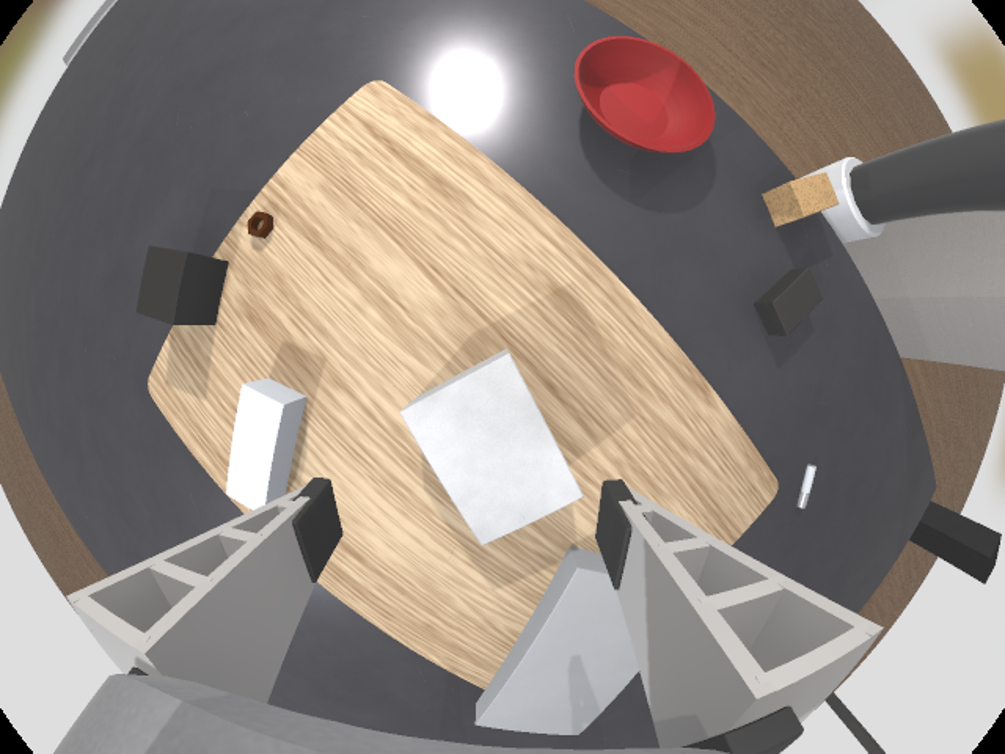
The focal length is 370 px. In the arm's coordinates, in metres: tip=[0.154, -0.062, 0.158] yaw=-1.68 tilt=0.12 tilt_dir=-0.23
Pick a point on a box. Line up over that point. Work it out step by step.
Box: at (492, 448)
Going straight down, the gripper lands at: (477, 424)
Offset right in the picture ≈ 0.008 m
Offset up in the picture ≈ -0.014 m
Picture right, in the arm's axes = (cos(yaw), sin(yaw)) = (cos(-1.68), sin(-1.68)) = (-0.109, -0.994)
Picture up, in the arm's axes = (-sin(yaw), cos(yaw)) = (0.994, -0.109)
Move = offset right * picture right + offset up * picture up = 0.008 * (-0.109, -0.994) + (-0.014) * (0.994, -0.109) = (-0.015, -0.006) m
Goal = tip + move = (0.154, -0.062) + (-0.015, -0.006) = (0.139, -0.068) m
Distance to move = sqrt((-0.015)^2 + (-0.006)^2) = 0.016 m
Lined up before moving (within 0.02 m)? 0.016 < 0.02, so yes
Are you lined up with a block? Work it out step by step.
Block: at (263, 442)
Going straight down, the gripper lands at: (477, 424)
Offset right in the picture ≈ -0.155 m
Offset up in the picture ≈ -0.020 m
Picture right, in the arm's axes = (cos(yaw), sin(yaw)) = (cos(-1.68), sin(-1.68)) = (-0.109, -0.994)
Picture up, in the arm's axes = (-sin(yaw), cos(yaw)) = (0.994, -0.109)
Move = offset right * picture right + offset up * picture up = -0.155 * (-0.109, -0.994) + (-0.020) * (0.994, -0.109) = (-0.003, 0.156) m
Goal = tip + move = (0.154, -0.062) + (-0.003, 0.156) = (0.151, 0.094) m
Distance to move = sqrt((-0.003)^2 + 0.156^2) = 0.156 m
Lined up (within 0.02 m)? 0.156 >= 0.02, so no
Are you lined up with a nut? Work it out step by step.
Nut: at (256, 222)
Going straight down, the gripper lands at: (477, 424)
Offset right in the picture ≈ -0.178 m
Offset up in the picture ≈ 0.145 m
Picture right, in the arm's axes = (cos(yaw), sin(yaw)) = (cos(-1.68), sin(-1.68)) = (-0.109, -0.994)
Picture up, in the arm's axes = (-sin(yaw), cos(yaw)) = (0.994, -0.109)
Move = offset right * picture right + offset up * picture up = -0.178 * (-0.109, -0.994) + 0.145 * (0.994, -0.109) = (0.164, 0.161) m
Goal = tip + move = (0.154, -0.062) + (0.164, 0.161) = (0.318, 0.099) m
Distance to move = sqrt(0.164^2 + 0.161^2) = 0.230 m
Lined up (within 0.02 m)? 0.230 >= 0.02, so no
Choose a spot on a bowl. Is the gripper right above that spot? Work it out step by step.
Bowl: at (644, 95)
Going straight down, the gripper lands at: (477, 424)
Offset right in the picture ≈ 0.135 m
Offset up in the picture ≈ 0.252 m
Picture right, in the arm's axes = (cos(yaw), sin(yaw)) = (cos(-1.68), sin(-1.68)) = (-0.109, -0.994)
Picture up, in the arm's axes = (-sin(yaw), cos(yaw)) = (0.994, -0.109)
Move = offset right * picture right + offset up * picture up = 0.135 * (-0.109, -0.994) + 0.252 * (0.994, -0.109) = (0.236, -0.162) m
Goal = tip + move = (0.154, -0.062) + (0.236, -0.162) = (0.390, -0.224) m
Distance to move = sqrt(0.236^2 + (-0.162)^2) = 0.286 m
Lined up (within 0.02 m)? 0.286 >= 0.02, so no
